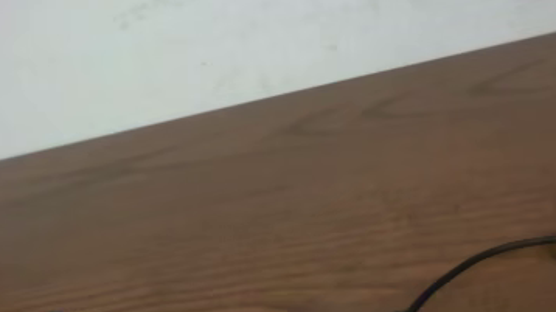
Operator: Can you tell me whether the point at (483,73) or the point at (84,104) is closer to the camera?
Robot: The point at (483,73)
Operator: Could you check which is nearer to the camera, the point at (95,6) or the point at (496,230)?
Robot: The point at (496,230)
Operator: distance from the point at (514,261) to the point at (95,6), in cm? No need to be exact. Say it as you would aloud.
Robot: Forty-nine centimetres
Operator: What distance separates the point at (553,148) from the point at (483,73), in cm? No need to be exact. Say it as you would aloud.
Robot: Sixteen centimetres
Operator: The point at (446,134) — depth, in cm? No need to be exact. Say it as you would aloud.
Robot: Forty-five centimetres
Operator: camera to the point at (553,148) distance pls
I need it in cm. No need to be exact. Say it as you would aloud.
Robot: Thirty-nine centimetres
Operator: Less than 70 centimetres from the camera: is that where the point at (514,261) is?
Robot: Yes
